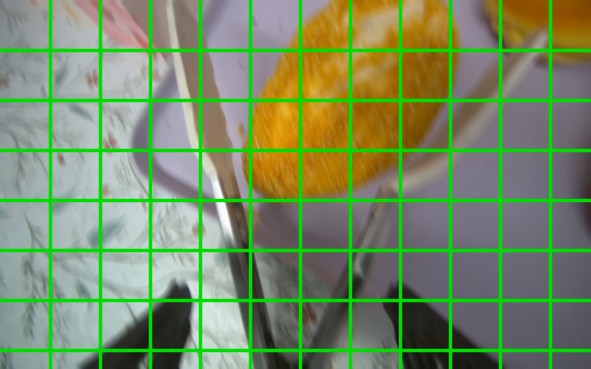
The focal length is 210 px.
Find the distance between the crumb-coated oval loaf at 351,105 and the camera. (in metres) 0.095 meters.
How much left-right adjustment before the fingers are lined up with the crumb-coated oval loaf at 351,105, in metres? Right: 0.028 meters.
